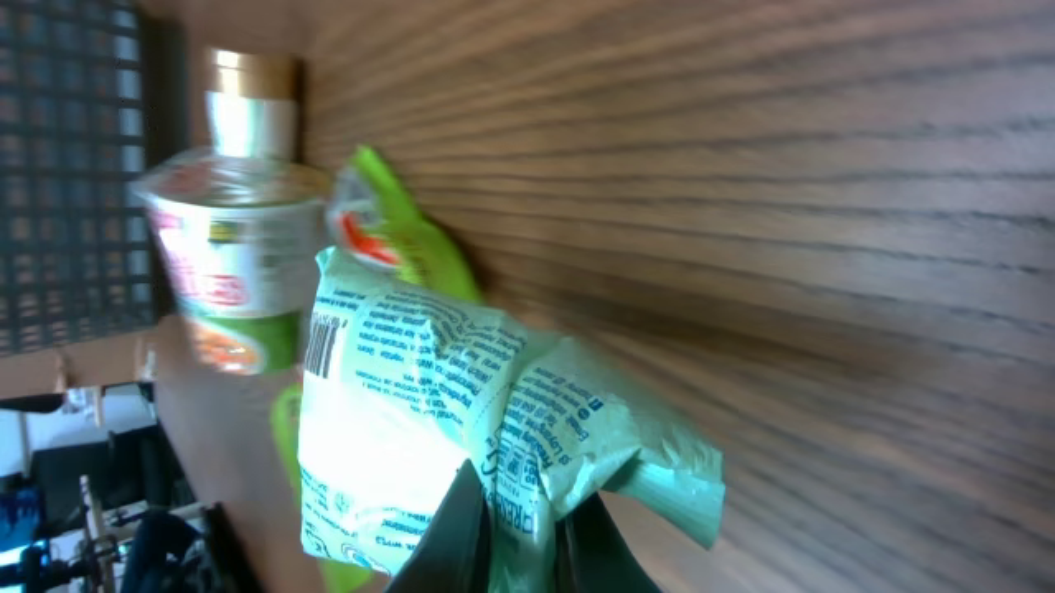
Grasp planning: width of the gold cap at (248, 74)? In m, please.
roughly 0.025 m
Estimate the distance between the camera and the gold cap at (248, 74). In m, please.
roughly 0.315 m
